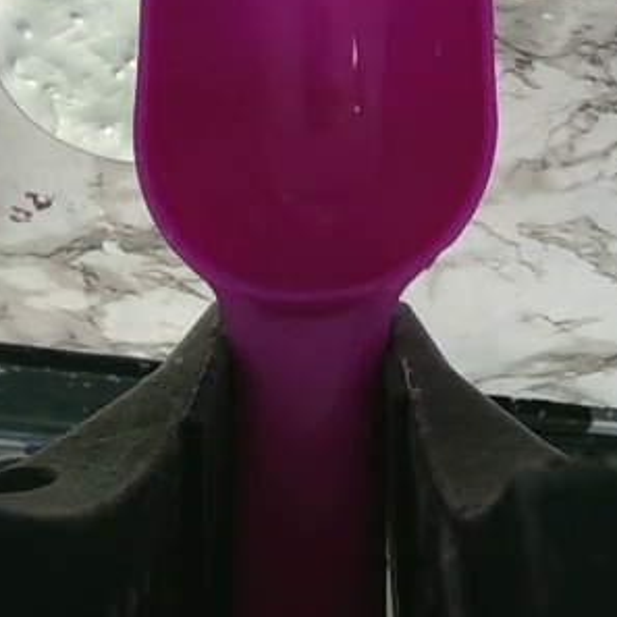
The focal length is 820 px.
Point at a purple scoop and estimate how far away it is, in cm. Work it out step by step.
Location: (318, 82)
Edges: (148, 205), (474, 205)
Size in pixels = 474 − 148 = 326 px
Physical size ≈ 4.9 cm
Depth = focal length × physical size / size in pixels = 820 × 4.9 / 326 = 12.3 cm
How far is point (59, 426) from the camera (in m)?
0.416
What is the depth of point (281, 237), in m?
0.124
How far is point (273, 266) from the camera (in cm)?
12.0
